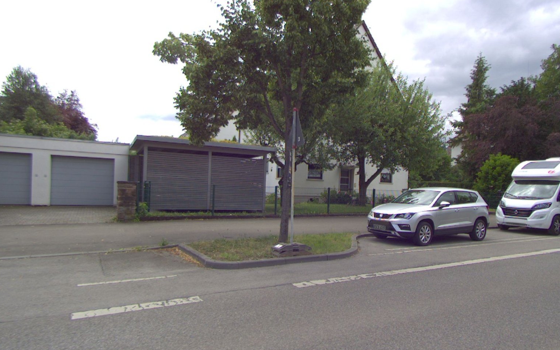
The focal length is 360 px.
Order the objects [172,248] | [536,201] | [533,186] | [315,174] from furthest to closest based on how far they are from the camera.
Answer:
[315,174] → [533,186] → [536,201] → [172,248]

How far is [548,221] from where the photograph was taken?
513 inches

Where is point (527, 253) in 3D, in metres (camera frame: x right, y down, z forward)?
(5.98, 1.82, 8.55)

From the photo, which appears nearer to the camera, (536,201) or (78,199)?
(536,201)

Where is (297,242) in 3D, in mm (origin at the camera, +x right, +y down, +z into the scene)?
(372, 1361, 7486)

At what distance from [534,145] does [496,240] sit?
2036 cm

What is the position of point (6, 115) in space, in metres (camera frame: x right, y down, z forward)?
(-22.01, -4.60, 29.58)

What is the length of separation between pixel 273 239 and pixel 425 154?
41.4ft

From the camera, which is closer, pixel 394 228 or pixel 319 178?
pixel 394 228

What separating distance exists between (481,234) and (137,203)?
11.3m

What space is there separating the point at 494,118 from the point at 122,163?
83.9 ft

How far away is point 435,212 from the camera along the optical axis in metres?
10.2

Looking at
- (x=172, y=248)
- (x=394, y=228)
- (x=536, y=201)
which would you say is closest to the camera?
(x=172, y=248)

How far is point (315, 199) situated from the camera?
2158cm

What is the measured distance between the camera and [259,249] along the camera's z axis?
766 cm

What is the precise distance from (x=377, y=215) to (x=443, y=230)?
205cm

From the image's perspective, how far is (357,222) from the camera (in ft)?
43.5

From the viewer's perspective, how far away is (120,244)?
8209 mm

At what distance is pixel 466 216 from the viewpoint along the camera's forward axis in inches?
428

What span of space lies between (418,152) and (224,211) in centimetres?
1048

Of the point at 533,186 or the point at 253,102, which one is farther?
the point at 533,186

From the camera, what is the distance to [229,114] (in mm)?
9960

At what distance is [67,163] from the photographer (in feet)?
50.2
